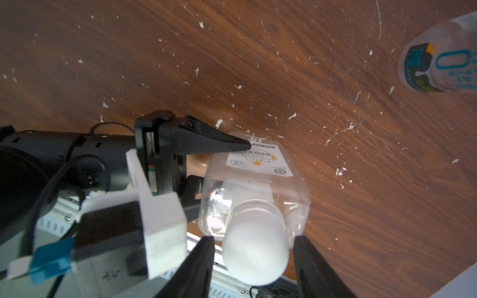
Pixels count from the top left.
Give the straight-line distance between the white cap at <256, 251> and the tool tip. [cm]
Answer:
0.6 centimeters
